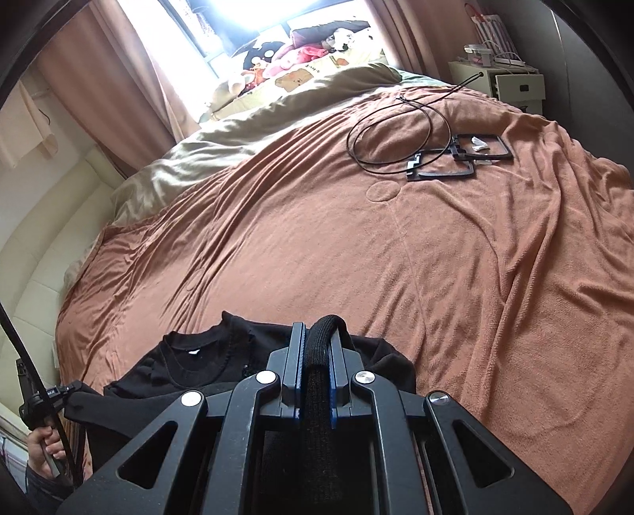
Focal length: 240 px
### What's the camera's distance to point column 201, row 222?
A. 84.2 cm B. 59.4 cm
B. 59.4 cm

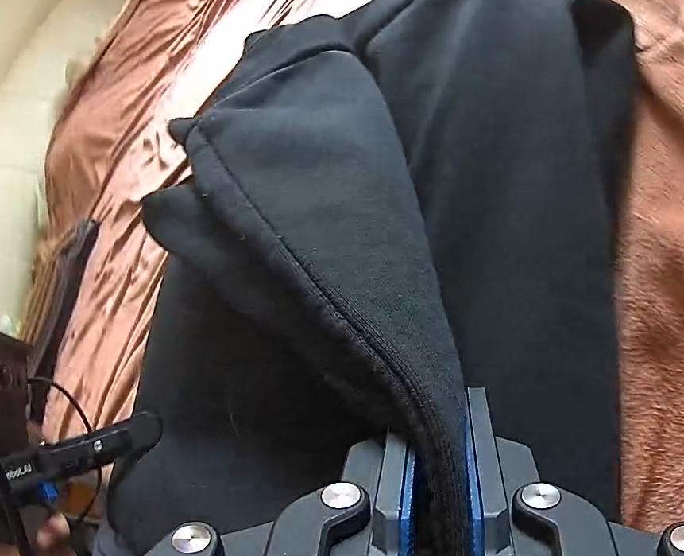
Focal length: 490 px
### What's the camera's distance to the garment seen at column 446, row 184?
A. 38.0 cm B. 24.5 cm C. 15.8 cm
C. 15.8 cm

